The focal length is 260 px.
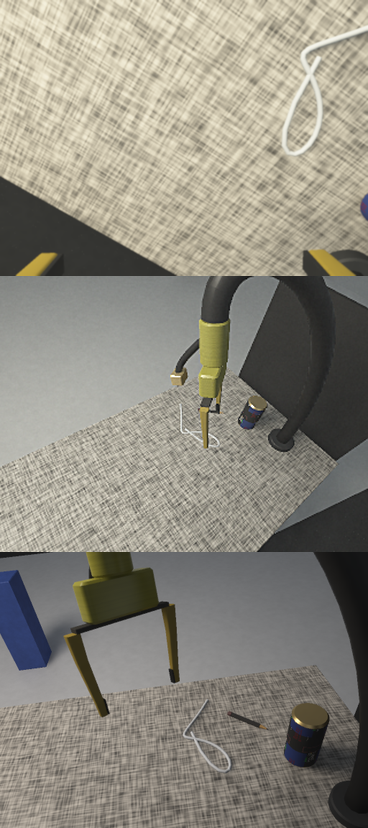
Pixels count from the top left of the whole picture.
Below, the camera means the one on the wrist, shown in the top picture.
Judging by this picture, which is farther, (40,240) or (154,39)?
(40,240)

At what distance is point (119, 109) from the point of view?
1.188 ft

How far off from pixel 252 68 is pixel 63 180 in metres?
0.333

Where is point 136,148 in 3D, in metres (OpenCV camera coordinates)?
(-0.071, 0.015, 0.380)

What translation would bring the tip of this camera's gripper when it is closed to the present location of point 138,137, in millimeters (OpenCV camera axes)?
(-65, -58, 254)

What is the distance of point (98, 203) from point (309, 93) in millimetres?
354

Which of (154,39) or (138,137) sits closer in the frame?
(154,39)

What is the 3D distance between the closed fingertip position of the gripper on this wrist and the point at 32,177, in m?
0.385

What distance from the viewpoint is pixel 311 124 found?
0.343m

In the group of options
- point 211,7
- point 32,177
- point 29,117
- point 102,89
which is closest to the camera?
point 211,7

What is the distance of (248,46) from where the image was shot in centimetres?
31.7

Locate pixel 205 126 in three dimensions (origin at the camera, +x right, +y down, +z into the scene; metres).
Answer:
(0.029, -0.016, 0.358)

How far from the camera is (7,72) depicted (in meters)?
0.359

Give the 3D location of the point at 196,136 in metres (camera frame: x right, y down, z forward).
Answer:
(0.018, -0.003, 0.365)

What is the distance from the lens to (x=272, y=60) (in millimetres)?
320

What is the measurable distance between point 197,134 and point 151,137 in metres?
0.068

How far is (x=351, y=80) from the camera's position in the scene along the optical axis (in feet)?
1.047

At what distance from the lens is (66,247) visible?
1.672 feet

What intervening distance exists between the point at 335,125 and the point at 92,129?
0.336m

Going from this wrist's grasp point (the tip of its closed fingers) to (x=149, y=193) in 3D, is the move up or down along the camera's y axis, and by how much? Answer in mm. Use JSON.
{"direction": "down", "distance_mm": 31}

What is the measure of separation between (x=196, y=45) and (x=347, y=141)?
0.238 m

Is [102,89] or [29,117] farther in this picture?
[29,117]

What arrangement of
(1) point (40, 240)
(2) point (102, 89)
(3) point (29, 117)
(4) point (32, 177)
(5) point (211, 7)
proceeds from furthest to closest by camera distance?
(1) point (40, 240)
(4) point (32, 177)
(3) point (29, 117)
(2) point (102, 89)
(5) point (211, 7)

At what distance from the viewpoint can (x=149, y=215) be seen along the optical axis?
1.378 feet

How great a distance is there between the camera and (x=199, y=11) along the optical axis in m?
0.309

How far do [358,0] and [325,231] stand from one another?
31.8 centimetres

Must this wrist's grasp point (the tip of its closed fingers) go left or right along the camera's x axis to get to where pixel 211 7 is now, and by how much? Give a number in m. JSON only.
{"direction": "right", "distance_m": 0.033}
